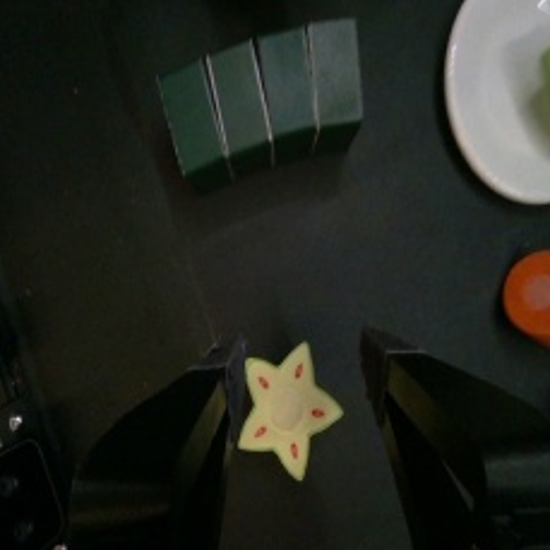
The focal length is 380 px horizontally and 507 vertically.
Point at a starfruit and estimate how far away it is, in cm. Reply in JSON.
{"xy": [287, 407], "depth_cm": 17.8}
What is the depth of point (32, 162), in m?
0.21
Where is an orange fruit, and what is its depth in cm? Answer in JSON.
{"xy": [548, 299], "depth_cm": 19.8}
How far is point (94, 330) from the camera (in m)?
0.21
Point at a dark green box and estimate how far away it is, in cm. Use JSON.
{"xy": [265, 94], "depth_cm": 17.5}
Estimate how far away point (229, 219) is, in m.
0.21
